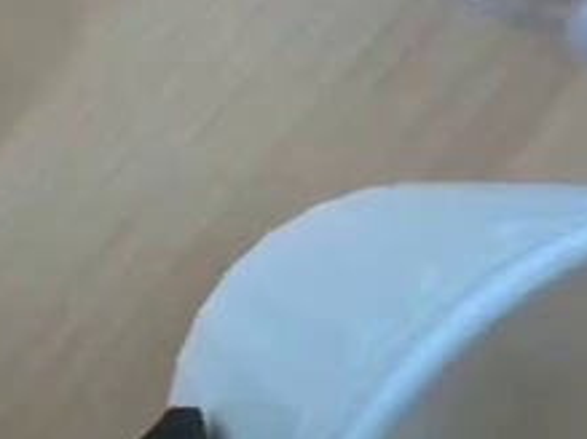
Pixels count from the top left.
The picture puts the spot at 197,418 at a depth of 10.0cm.
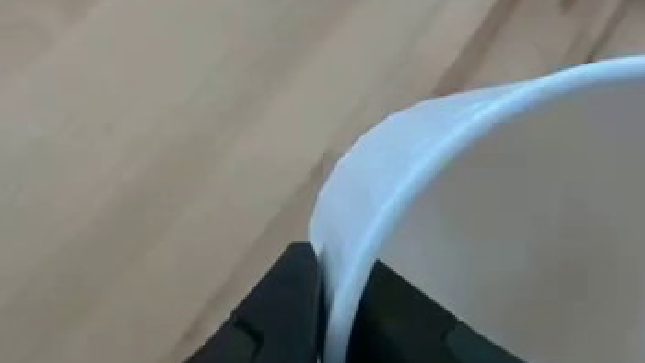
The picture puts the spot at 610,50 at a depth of 32.7cm.
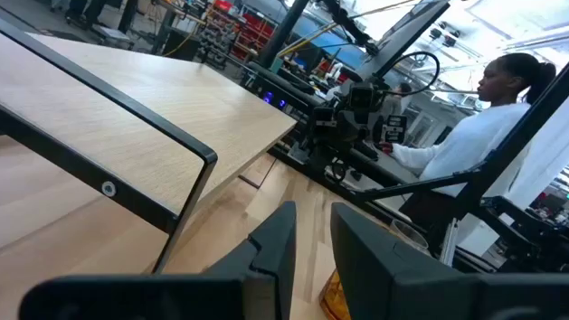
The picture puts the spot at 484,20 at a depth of 380.3cm.
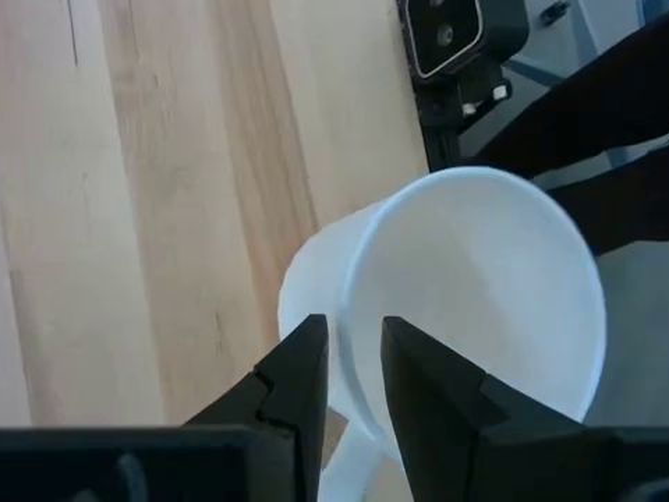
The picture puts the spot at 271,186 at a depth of 20.7cm.
